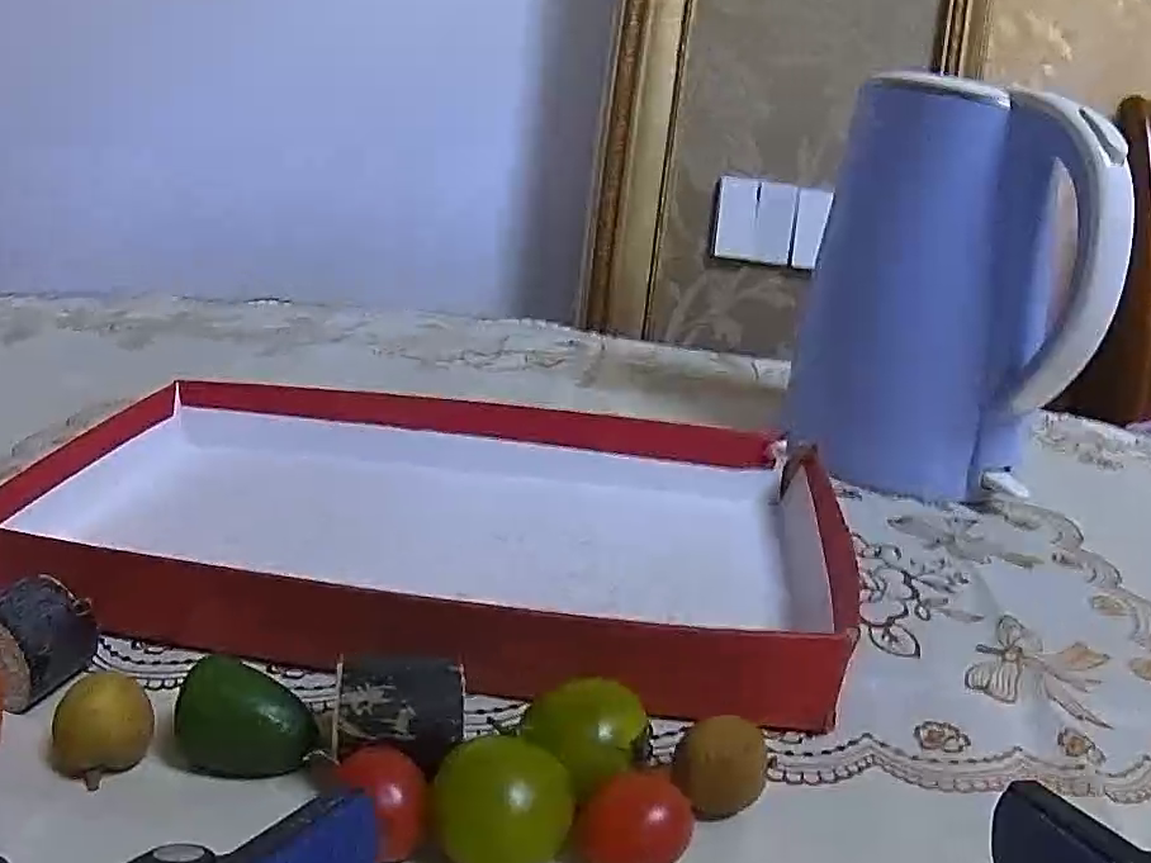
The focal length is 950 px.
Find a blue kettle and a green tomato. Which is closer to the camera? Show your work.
Blue kettle: pixel (942, 325), depth ~ 47.5 cm
Green tomato: pixel (498, 799), depth ~ 20.5 cm
Compare the depths: 20.5 < 47.5
Closer to the camera: green tomato
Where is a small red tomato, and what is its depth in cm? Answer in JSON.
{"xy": [633, 828], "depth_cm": 21.6}
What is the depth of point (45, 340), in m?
0.597
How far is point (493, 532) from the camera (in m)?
0.387
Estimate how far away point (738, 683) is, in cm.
28.1
